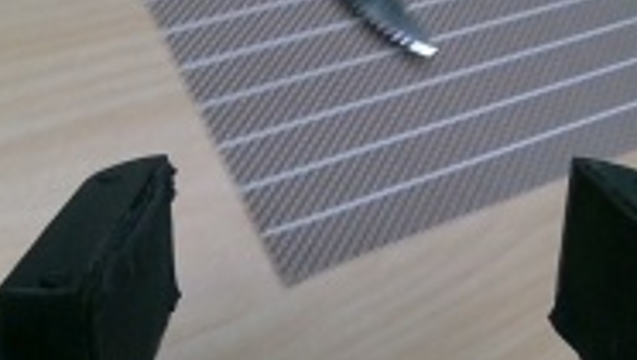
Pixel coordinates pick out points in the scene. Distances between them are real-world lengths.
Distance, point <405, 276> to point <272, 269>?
0.030 metres

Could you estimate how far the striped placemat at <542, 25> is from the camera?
0.212 metres

